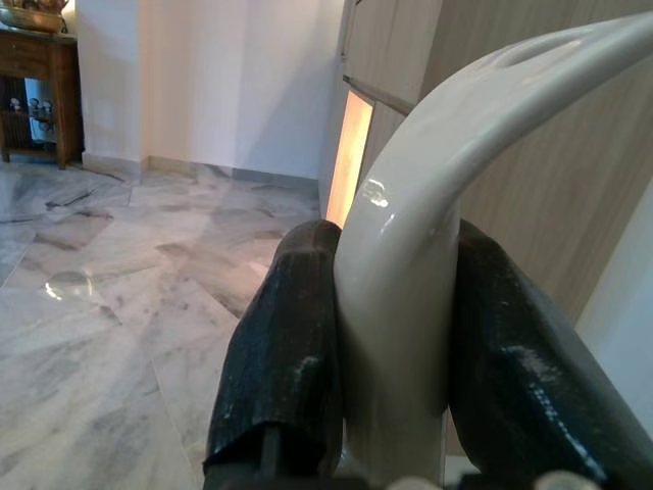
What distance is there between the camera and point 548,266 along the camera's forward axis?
0.808m

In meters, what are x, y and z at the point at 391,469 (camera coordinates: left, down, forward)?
(-0.012, 0.042, 0.075)

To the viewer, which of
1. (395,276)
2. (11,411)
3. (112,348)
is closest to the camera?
(395,276)

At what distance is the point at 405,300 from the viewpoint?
0.062 m

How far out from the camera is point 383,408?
0.225 feet

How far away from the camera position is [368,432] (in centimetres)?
7.1

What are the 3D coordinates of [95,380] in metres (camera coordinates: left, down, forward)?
(0.570, 0.347, 1.005)

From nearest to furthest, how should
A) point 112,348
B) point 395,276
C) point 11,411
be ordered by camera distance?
point 395,276, point 11,411, point 112,348

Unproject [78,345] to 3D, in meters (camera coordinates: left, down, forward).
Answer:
(0.671, 0.287, 1.101)

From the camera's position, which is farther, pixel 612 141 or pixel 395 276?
pixel 612 141

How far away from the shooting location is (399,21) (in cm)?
89.3

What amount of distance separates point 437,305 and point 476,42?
2.192 ft

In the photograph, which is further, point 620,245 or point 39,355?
point 39,355

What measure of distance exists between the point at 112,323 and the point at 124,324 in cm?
3.4

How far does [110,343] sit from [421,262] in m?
1.264

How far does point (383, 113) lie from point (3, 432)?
1.067 metres

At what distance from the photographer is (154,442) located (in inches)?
34.81

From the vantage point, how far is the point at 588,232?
2.577 ft

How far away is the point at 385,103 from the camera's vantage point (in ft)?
3.136

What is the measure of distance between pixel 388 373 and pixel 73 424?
106.7 cm

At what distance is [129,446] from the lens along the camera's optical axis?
86.5 cm

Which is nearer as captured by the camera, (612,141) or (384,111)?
(612,141)

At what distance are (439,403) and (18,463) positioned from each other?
103.8 centimetres
